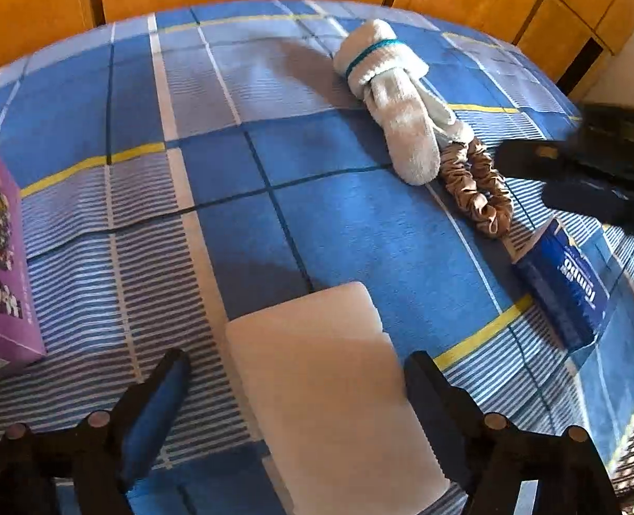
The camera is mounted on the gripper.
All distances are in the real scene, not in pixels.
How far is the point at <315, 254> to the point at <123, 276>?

8.6 centimeters

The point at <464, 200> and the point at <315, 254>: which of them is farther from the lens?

the point at <464, 200>

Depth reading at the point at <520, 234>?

18.3 centimeters

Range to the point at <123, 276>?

11.9 centimeters

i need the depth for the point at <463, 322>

14.5 centimeters

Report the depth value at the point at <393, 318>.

13.8 centimeters

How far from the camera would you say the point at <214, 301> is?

12.4 centimeters

